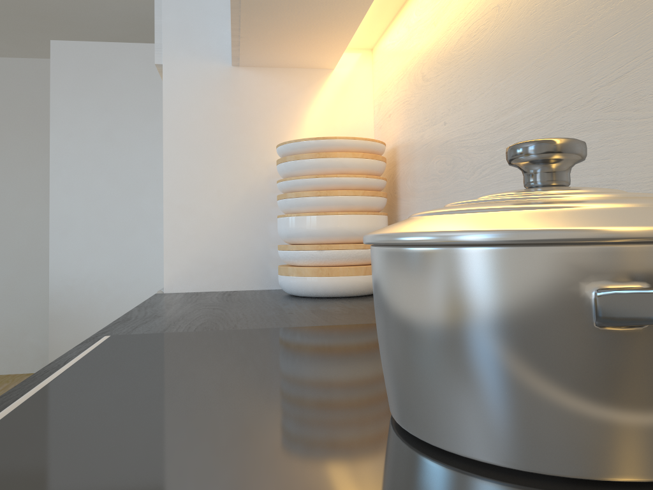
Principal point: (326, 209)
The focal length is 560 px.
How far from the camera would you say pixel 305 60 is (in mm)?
1485

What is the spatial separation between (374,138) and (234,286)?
0.55 metres

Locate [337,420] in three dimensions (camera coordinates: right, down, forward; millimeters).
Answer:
(7, 148, 396)

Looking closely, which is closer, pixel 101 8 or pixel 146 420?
pixel 146 420

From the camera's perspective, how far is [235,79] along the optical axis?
4.98 feet

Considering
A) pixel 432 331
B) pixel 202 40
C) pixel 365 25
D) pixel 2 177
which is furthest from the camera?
pixel 2 177

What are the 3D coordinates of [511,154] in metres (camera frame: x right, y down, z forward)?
(0.13, -0.04, 0.40)

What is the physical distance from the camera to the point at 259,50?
1398mm

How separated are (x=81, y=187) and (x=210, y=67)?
248cm

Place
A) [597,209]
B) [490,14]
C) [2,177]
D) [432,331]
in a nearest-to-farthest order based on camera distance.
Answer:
[597,209] < [432,331] < [490,14] < [2,177]

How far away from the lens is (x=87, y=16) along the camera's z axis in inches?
159

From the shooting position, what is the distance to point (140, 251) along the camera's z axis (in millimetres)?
3662

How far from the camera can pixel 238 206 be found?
1501 millimetres

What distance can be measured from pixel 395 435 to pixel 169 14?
4.57 feet

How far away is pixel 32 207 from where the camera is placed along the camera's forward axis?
191 inches

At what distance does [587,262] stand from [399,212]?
3.49ft

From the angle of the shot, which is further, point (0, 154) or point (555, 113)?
point (0, 154)

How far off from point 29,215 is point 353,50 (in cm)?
421

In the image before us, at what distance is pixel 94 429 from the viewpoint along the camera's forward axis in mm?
386

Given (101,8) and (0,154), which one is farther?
(0,154)

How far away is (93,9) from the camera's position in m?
3.92

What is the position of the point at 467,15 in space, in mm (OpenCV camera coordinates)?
(234, -323, 940)

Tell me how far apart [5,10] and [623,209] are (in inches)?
178
